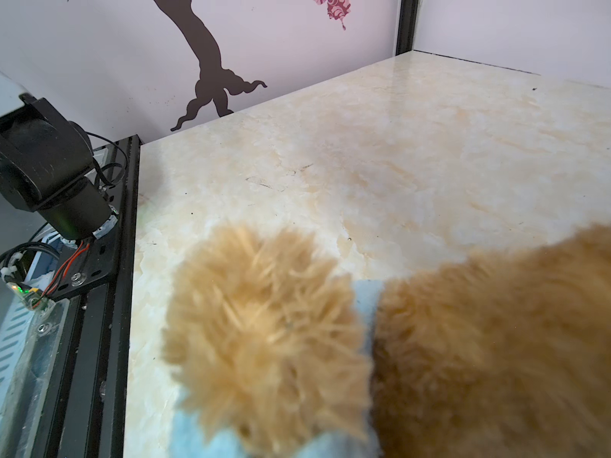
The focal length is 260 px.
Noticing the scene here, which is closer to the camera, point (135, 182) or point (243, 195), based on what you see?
point (243, 195)

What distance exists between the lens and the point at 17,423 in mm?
180

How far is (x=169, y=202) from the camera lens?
0.36 meters

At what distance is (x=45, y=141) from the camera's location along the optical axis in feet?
0.75

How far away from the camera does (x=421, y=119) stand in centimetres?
43.0

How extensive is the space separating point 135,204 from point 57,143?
0.450 feet

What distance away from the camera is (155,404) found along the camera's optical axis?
0.19 metres

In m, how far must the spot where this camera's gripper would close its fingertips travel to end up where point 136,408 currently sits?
0.17

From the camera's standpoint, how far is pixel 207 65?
0.54 m

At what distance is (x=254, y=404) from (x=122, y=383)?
205 millimetres

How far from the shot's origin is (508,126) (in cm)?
38.5

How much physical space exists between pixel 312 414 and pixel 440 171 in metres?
0.34

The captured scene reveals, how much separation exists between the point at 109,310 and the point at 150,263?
5.8 centimetres

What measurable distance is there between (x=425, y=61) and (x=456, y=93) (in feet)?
0.64

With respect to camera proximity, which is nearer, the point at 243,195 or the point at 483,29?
the point at 243,195

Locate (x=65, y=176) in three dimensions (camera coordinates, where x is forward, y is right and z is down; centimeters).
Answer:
(24.7, -25.8, -5.3)

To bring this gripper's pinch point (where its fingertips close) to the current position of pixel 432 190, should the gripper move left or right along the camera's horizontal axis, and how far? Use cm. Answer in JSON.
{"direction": "right", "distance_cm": 15.7}

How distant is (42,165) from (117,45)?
36.8 cm

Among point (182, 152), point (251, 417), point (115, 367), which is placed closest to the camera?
point (251, 417)

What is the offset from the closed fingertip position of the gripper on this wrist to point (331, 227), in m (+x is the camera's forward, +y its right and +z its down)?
(0.194, 0.039, -0.048)

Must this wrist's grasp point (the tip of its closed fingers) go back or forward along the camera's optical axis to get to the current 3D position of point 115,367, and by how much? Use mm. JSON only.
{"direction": "forward", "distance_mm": 109}

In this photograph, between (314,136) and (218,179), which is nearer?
(218,179)

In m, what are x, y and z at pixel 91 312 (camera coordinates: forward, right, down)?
(0.242, -0.217, 0.080)

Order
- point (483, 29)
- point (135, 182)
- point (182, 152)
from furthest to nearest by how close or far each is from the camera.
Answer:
point (483, 29) → point (182, 152) → point (135, 182)

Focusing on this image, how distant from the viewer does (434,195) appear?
0.31 meters

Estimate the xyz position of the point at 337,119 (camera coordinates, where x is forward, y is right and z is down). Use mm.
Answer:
(468, 54, -188)

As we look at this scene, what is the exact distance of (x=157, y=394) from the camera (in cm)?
19.2
